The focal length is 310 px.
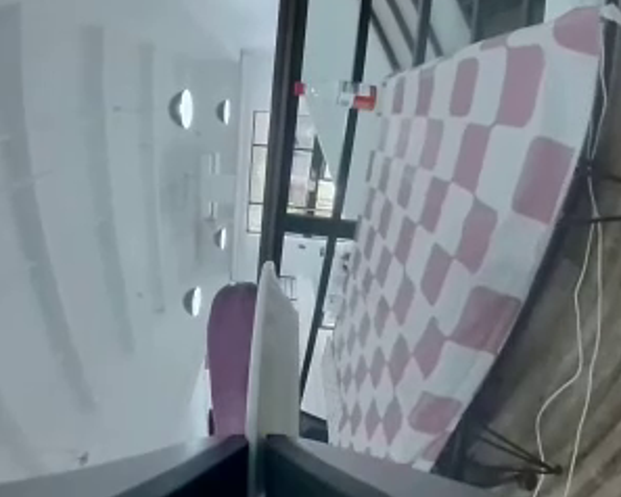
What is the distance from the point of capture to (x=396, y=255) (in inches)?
26.28

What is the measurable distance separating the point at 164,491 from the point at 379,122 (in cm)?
92.0

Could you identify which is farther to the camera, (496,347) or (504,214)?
(496,347)

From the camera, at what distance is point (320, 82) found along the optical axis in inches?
30.16

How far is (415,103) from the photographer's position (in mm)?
626

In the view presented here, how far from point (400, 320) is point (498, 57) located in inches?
17.91

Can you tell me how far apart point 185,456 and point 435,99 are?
0.619 meters

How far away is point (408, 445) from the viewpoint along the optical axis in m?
0.486

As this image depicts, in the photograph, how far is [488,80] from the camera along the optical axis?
0.385 meters

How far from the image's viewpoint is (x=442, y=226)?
49.2cm

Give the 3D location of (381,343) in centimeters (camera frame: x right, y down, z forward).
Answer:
(16.0, 20.7, 67.7)

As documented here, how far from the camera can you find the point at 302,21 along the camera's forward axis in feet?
2.687

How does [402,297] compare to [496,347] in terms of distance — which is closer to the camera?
[496,347]

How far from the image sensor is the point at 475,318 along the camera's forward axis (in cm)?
38.9

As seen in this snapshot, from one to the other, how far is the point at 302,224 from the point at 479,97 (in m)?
0.738

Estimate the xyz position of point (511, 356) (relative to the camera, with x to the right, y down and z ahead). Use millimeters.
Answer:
(827, 410, 1155)

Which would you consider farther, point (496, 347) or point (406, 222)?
point (406, 222)
